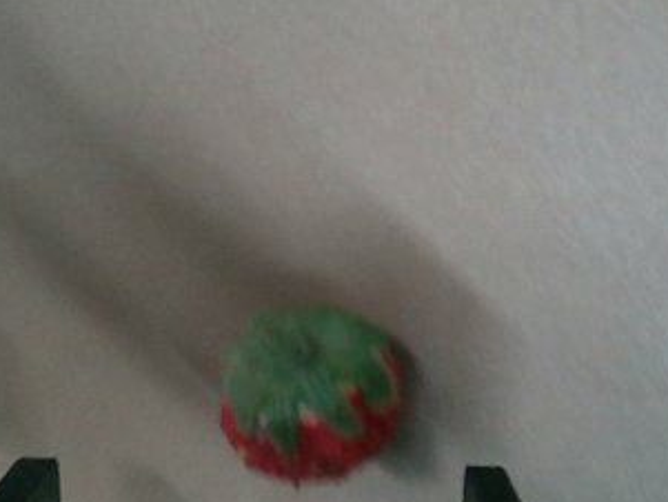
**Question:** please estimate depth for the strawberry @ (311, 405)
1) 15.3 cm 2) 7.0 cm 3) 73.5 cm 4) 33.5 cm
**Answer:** 1

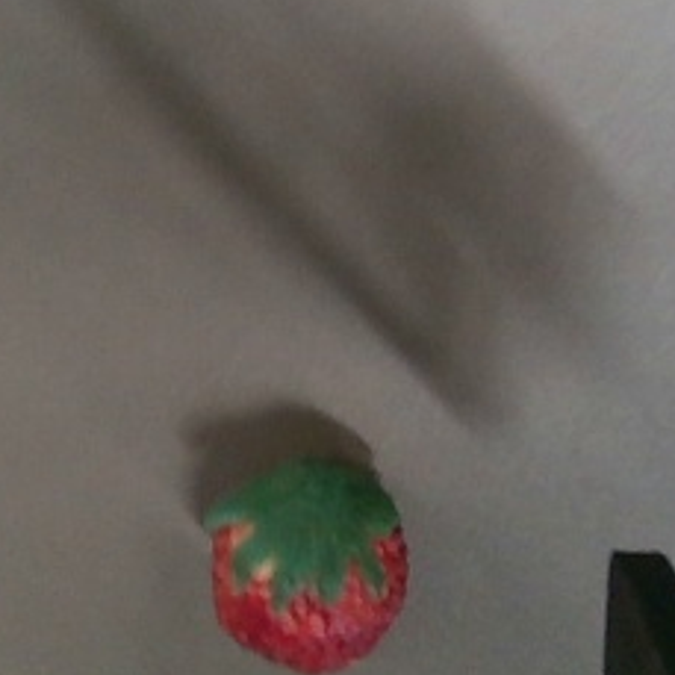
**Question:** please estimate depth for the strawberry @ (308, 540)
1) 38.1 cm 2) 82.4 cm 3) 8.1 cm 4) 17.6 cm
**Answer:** 4

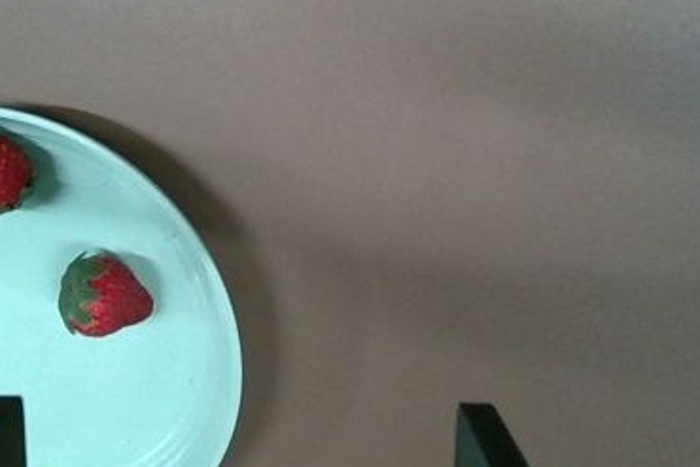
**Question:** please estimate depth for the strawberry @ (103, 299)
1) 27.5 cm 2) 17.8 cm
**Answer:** 1

